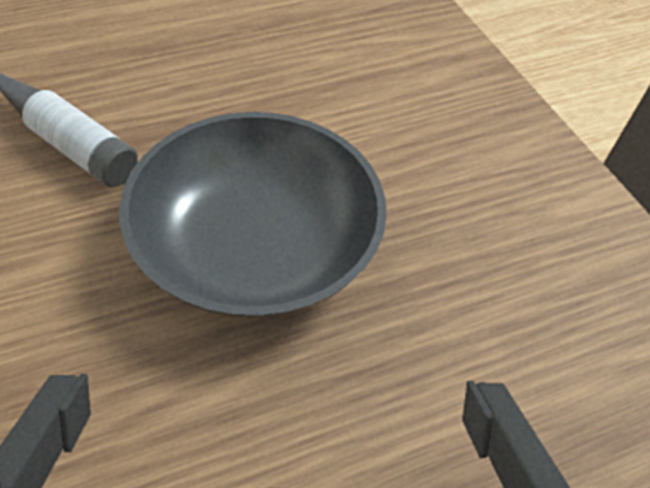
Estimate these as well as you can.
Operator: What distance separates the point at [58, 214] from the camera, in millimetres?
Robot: Around 241 millimeters.
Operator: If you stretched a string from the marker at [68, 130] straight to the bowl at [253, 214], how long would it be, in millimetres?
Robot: Around 78 millimeters.
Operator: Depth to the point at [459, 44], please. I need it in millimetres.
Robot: Around 323 millimeters.
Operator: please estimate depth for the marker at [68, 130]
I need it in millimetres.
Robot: Around 245 millimeters.
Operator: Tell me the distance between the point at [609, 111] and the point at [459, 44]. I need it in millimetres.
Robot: Around 1265 millimeters.
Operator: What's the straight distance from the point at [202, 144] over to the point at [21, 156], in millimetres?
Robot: Around 77 millimeters.
